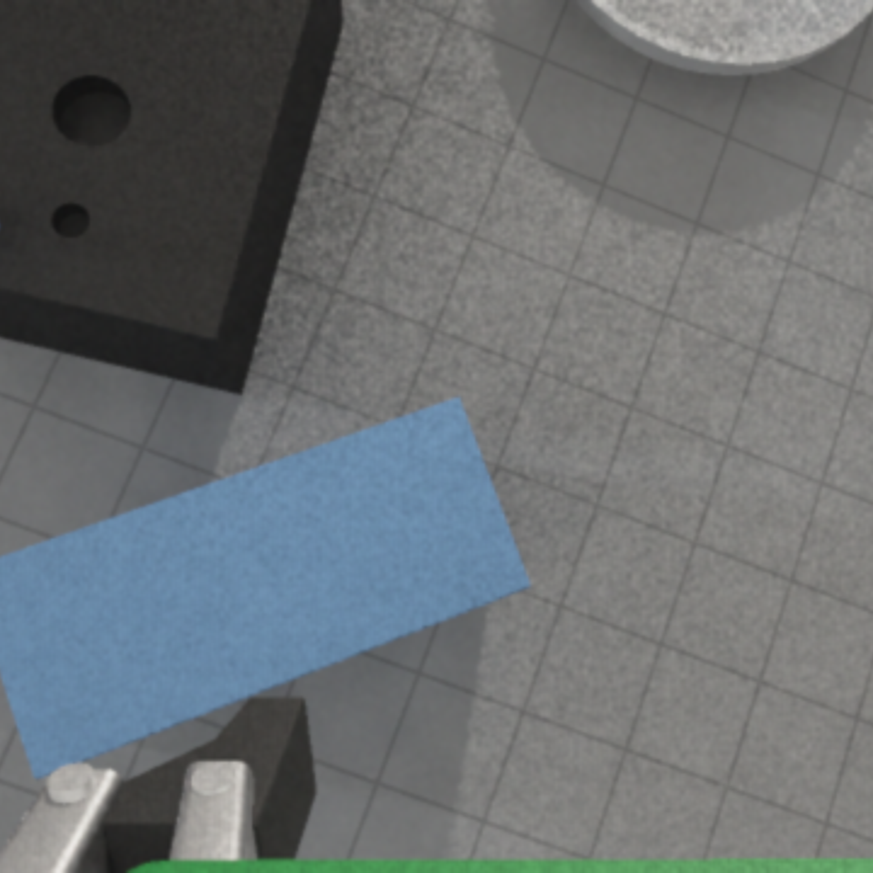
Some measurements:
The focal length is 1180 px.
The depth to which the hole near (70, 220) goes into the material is 0.8 cm.
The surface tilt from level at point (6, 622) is 0°.
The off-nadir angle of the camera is 10°.
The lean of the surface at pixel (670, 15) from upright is 88°.
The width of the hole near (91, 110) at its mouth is 2.0 cm.
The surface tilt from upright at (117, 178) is 90°.
